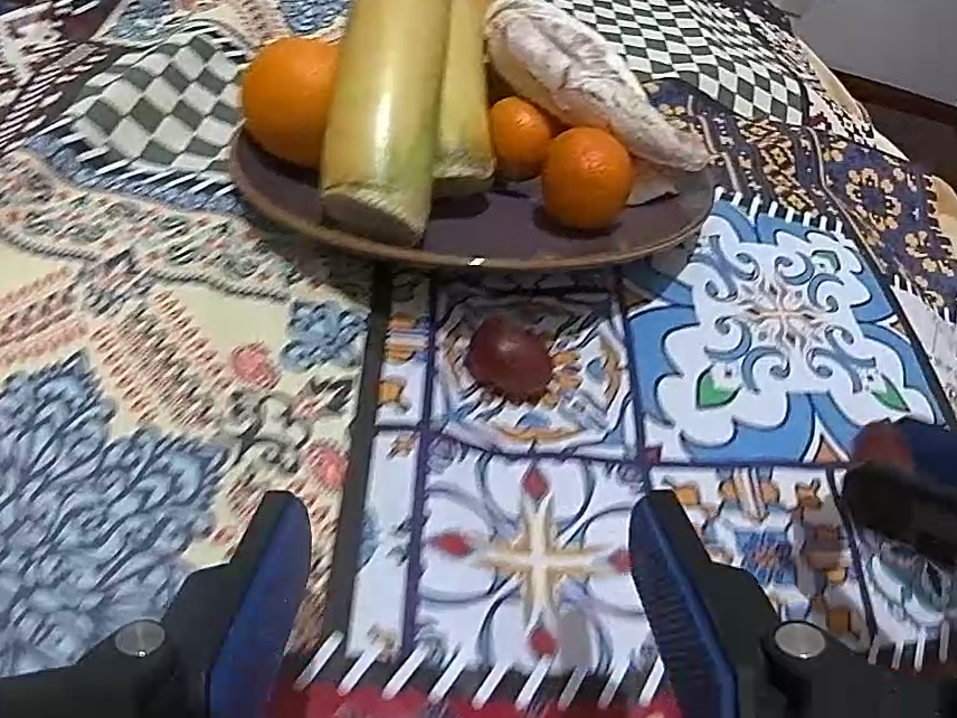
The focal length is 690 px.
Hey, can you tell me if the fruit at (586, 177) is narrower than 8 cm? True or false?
True.
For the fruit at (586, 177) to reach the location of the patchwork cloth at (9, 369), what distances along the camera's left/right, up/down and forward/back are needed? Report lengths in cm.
Left 17.5 cm, down 6.4 cm, back 6.3 cm.
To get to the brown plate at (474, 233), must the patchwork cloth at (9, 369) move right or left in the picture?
Right.
